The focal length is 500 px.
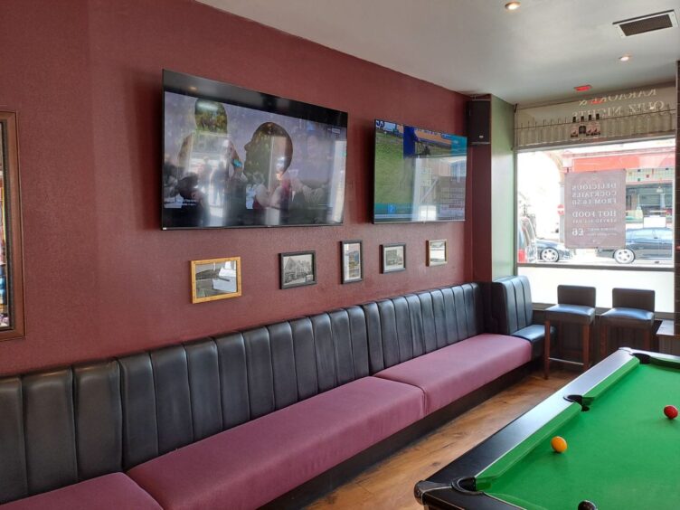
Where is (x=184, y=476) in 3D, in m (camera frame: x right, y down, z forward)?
(-0.70, 1.00, 2.27)

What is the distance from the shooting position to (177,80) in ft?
8.91

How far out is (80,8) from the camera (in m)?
2.48

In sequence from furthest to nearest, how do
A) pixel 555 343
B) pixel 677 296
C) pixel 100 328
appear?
pixel 555 343
pixel 677 296
pixel 100 328

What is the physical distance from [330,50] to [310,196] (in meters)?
1.17

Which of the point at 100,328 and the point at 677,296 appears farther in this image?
the point at 677,296

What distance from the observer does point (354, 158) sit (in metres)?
4.08

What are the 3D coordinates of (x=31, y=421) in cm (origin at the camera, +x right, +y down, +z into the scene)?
(-135, 73, 220)

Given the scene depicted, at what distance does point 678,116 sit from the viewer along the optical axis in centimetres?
448

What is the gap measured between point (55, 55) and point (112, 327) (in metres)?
1.37

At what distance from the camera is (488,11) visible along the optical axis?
315 cm

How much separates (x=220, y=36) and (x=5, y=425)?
2371 millimetres

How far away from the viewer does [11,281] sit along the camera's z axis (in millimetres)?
2285

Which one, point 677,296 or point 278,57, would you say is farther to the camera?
point 677,296

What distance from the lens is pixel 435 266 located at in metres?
5.06

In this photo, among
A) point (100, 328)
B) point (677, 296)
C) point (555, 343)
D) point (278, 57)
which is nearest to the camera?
point (100, 328)

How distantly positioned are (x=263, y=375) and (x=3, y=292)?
1.45 m

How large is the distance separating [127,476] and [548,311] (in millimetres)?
4177

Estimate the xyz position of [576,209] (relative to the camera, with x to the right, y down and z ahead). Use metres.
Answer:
(2.61, -0.50, 5.54)

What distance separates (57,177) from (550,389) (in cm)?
452

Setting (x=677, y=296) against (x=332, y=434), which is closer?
(x=332, y=434)

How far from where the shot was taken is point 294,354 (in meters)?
3.29

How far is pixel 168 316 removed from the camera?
2.88 metres
